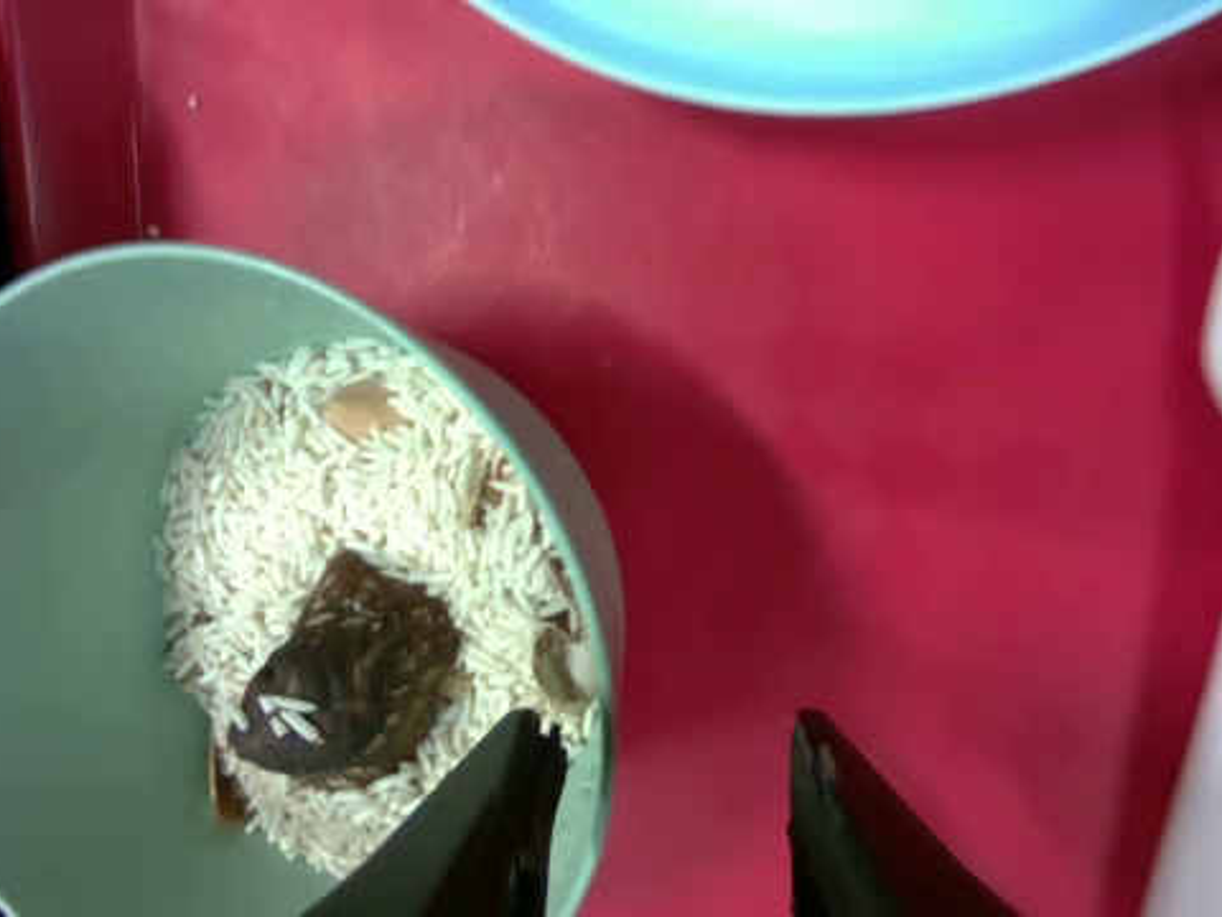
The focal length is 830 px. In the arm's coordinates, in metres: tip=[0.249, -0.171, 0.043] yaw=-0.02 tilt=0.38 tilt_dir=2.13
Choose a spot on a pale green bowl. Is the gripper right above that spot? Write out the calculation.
Pale green bowl: at (47, 722)
Where the gripper would land: (731, 615)
Error right in the image ≈ -0.112 m
Error up in the image ≈ -0.017 m
Image right, in the arm's axes = (cos(yaw), sin(yaw)) = (cos(-0.02), sin(-0.02)) = (1.000, -0.020)
Image up, in the arm's axes = (-sin(yaw), cos(yaw)) = (0.020, 1.000)
Move = error right × image right + error up × image up = -0.112 × (1.000, -0.020) + (-0.017) × (0.020, 1.000) = (-0.112, -0.015) m
New position = tip + move = (0.249, -0.171) + (-0.112, -0.015) = (0.137, -0.186) m
Distance to move = √((-0.112)² + (-0.015)²) = 0.113 m
Lined up (within 0.02 m)? 0.113 ≥ 0.02, so no
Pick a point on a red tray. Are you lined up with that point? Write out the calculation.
Red tray: at (838, 327)
Where the gripper would land: (731, 615)
Error right in the image ≈ 0.016 m
Error up in the image ≈ 0.050 m
Image right, in the arm's axes = (cos(yaw), sin(yaw)) = (cos(-0.02), sin(-0.02)) = (1.000, -0.020)
Image up, in the arm's axes = (-sin(yaw), cos(yaw)) = (0.020, 1.000)
Move = error right × image right + error up × image up = 0.016 × (1.000, -0.020) + 0.050 × (0.020, 1.000) = (0.017, 0.050) m
New position = tip + move = (0.249, -0.171) + (0.017, 0.050) = (0.266, -0.121) m
Distance to move = √(0.017² + 0.050²) = 0.053 m
Lined up (within 0.02 m)? 0.053 ≥ 0.02, so no
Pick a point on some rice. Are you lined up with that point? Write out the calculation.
Rice: at (283, 495)
Where the gripper would land: (731, 615)
Error right in the image ≈ -0.077 m
Error up in the image ≈ 0.019 m
Image right, in the arm's axes = (cos(yaw), sin(yaw)) = (cos(-0.02), sin(-0.02)) = (1.000, -0.020)
Image up, in the arm's axes = (-sin(yaw), cos(yaw)) = (0.020, 1.000)
Move = error right × image right + error up × image up = -0.077 × (1.000, -0.020) + 0.019 × (0.020, 1.000) = (-0.077, 0.021) m
New position = tip + move = (0.249, -0.171) + (-0.077, 0.021) = (0.172, -0.150) m
Distance to move = √((-0.077)² + 0.021²) = 0.080 m
Lined up (within 0.02 m)? 0.080 ≥ 0.02, so no
